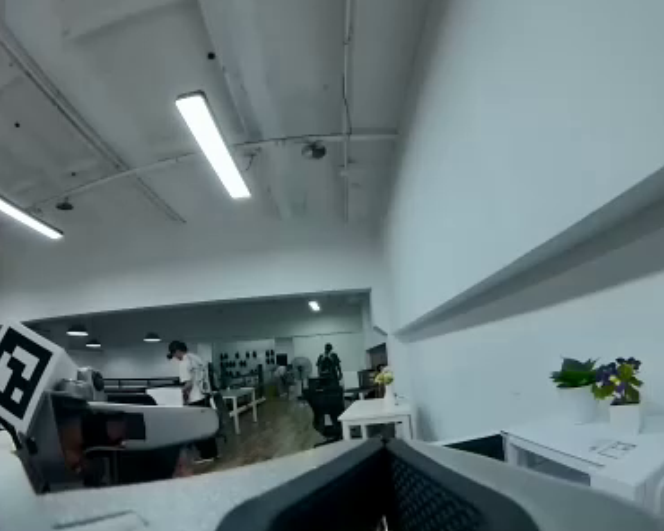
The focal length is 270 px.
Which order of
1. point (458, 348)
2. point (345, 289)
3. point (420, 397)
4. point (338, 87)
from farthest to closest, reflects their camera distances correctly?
point (345, 289) → point (420, 397) → point (338, 87) → point (458, 348)

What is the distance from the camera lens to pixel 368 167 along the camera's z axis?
2762mm

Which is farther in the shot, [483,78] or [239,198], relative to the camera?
[239,198]

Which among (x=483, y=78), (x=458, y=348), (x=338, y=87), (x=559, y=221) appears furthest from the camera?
(x=338, y=87)

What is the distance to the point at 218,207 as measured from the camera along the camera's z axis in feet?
11.898

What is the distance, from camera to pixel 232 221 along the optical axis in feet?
13.063

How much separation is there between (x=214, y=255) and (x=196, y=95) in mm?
2545

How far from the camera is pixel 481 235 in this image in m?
0.946

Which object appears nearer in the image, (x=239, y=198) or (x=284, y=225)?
(x=239, y=198)

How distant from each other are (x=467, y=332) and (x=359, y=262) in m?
2.305

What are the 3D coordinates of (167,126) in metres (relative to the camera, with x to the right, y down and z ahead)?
(-1.450, -1.223, 2.211)

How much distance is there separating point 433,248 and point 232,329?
4.541 m

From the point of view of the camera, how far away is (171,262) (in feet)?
12.796

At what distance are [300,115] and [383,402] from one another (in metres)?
2.676

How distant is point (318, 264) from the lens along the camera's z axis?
12.074 ft

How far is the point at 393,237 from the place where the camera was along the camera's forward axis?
8.860 ft

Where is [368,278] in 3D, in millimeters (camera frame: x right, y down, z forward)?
(477, 172, 3560)

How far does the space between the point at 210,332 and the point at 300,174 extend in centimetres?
368.5

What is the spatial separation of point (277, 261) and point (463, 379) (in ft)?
9.419

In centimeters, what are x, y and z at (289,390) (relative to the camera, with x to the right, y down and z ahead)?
(-85.4, 229.1, 479.4)

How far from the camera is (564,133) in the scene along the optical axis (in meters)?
0.482

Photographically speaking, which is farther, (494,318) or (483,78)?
(494,318)

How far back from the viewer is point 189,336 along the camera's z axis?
515.6 cm
